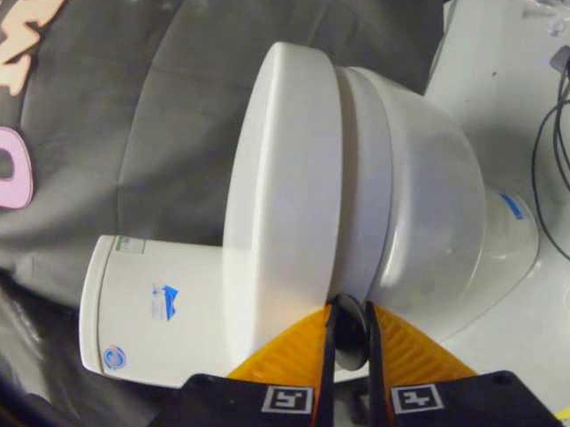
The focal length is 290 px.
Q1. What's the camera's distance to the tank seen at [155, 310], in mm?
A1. 432

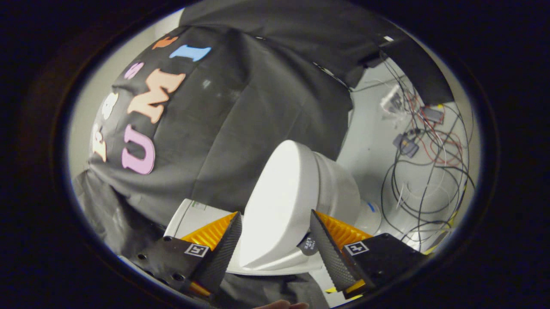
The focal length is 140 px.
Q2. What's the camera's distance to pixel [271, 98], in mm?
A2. 725

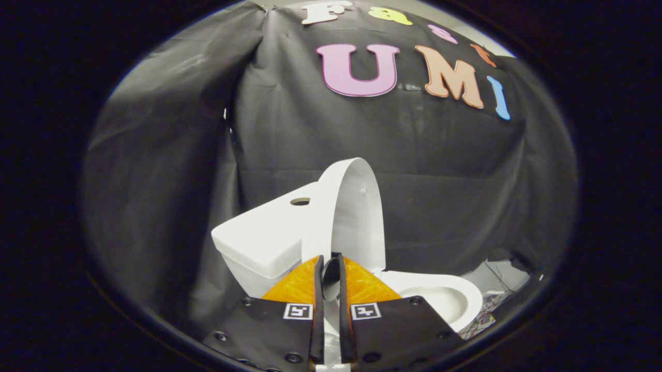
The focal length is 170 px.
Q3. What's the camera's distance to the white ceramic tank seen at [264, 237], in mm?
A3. 187

